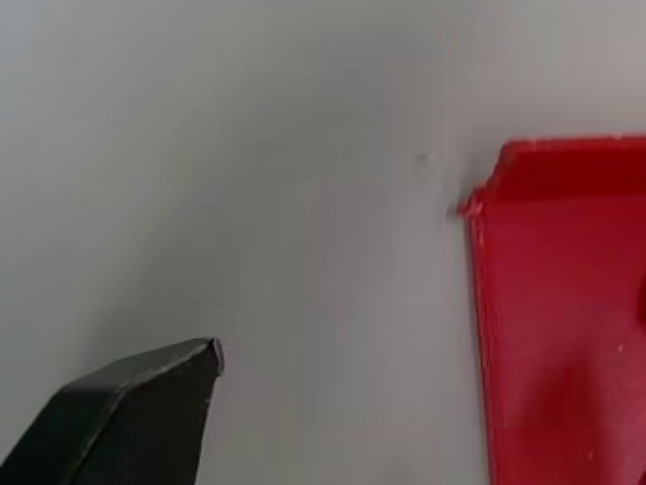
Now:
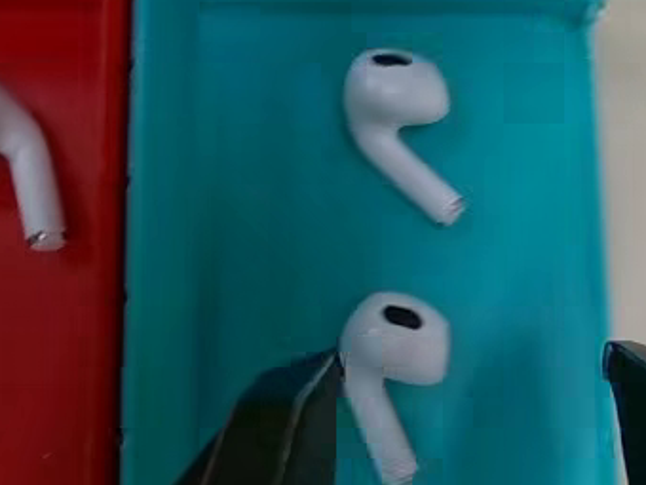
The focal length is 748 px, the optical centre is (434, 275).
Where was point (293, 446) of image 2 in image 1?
on the gripper
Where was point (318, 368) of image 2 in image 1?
on the gripper
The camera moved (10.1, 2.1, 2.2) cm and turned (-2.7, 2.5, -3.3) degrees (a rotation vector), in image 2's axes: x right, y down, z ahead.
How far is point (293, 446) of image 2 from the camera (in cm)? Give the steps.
In image 1: it moves with the camera, so can't triangulate
Estimated depth ≈ 7.1 cm
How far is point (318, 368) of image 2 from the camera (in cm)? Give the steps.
In image 1: it moves with the camera, so can't triangulate
Estimated depth ≈ 8.8 cm
